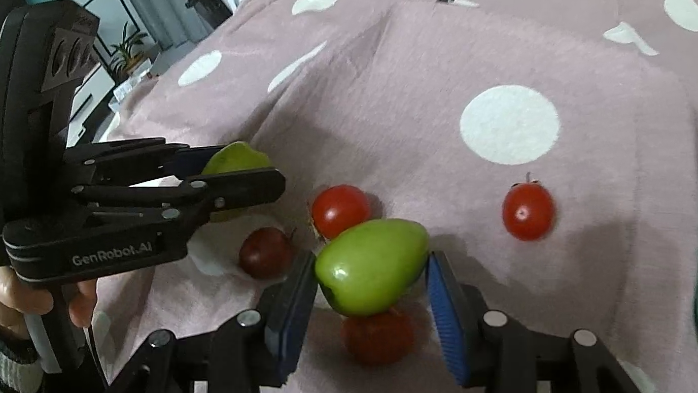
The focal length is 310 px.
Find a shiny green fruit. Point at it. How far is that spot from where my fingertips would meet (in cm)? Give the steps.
Where the fingertips would meet: pixel (377, 267), depth ≈ 12.9 cm
Shiny green fruit: pixel (365, 269), depth ≈ 10.1 cm
Ahead = object depth - fingertip depth = 10.1 - 12.9 = -2.8 cm
Right of the fingertips ≈ -0.4 cm
Down from the fingertips ≈ -0.7 cm
Straight-line distance = √(ahead² + right² + down²) = √((-2.8)² + (-0.4)² + (-0.7)²) = 2.9 cm
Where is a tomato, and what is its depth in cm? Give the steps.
Position in the image: (340, 207)
Edges: (313, 223), (365, 194)
Size in the image = √((365 - 313)² + (223 - 194)²) = 60 px
Actual size ≈ 3.1 cm
Depth = focal length × actual size / size in the image = 310 × 3.1 / 60 = 16.0 cm
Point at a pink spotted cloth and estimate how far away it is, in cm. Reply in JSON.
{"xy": [464, 29], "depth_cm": 23.5}
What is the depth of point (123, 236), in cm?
7.7
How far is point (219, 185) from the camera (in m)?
0.128
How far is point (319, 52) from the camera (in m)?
0.239
